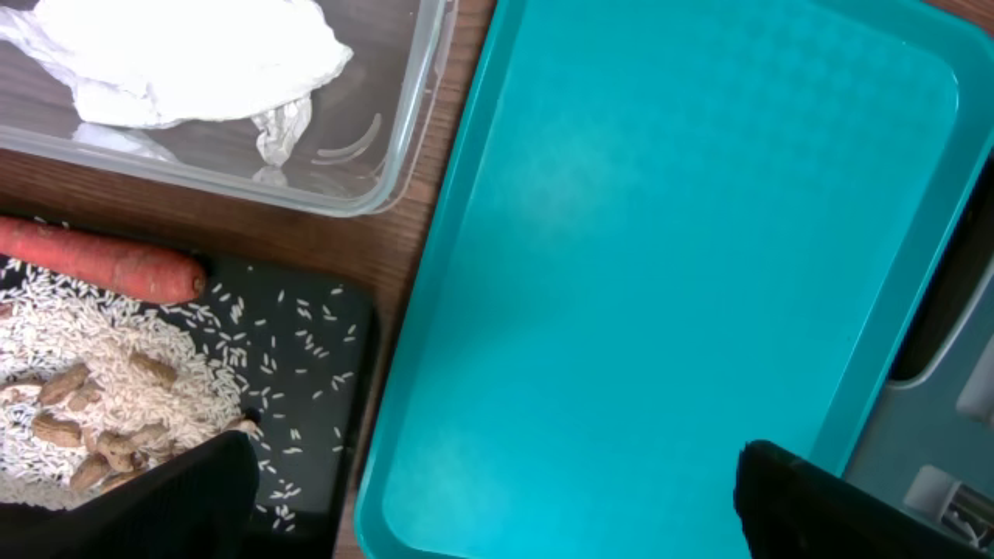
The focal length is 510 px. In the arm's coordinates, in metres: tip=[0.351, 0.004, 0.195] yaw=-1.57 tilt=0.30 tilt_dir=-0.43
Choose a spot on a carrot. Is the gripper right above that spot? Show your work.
Carrot: pixel (146, 272)
Where the gripper would land: (452, 277)
Offset right in the picture ≈ -0.150 m
Offset up in the picture ≈ 0.009 m
Picture right, in the arm's axes = (cos(yaw), sin(yaw)) = (cos(-1.57), sin(-1.57)) = (0.001, -1.000)
Picture up, in the arm's axes = (-sin(yaw), cos(yaw)) = (1.000, 0.001)
Move = offset right × picture right + offset up × picture up = -0.150 × (0.001, -1.000) + 0.009 × (1.000, 0.001) = (0.009, 0.150) m
Target = tip + move = (0.351, 0.004) + (0.009, 0.150) = (0.360, 0.154) m
Length of the move = √(0.009² + 0.150²) = 0.150 m
Lined up (within 0.02 m)? 0.150 ≥ 0.02, so no
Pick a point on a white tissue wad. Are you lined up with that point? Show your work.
White tissue wad: pixel (163, 62)
Where the gripper would land: (452, 277)
Offset right in the picture ≈ -0.127 m
Offset up in the picture ≈ 0.104 m
Picture right, in the arm's axes = (cos(yaw), sin(yaw)) = (cos(-1.57), sin(-1.57)) = (0.001, -1.000)
Picture up, in the arm's axes = (-sin(yaw), cos(yaw)) = (1.000, 0.001)
Move = offset right × picture right + offset up × picture up = -0.127 × (0.001, -1.000) + 0.104 × (1.000, 0.001) = (0.104, 0.127) m
Target = tip + move = (0.351, 0.004) + (0.104, 0.127) = (0.455, 0.131) m
Length of the move = √(0.104² + 0.127²) = 0.164 m
Lined up (within 0.02 m)? 0.164 ≥ 0.02, so no
